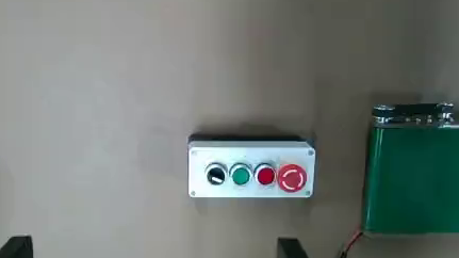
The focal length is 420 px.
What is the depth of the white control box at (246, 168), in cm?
56.9
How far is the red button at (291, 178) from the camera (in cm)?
55.0
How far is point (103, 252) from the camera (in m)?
0.66
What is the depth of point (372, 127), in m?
0.58
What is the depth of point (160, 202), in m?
0.64
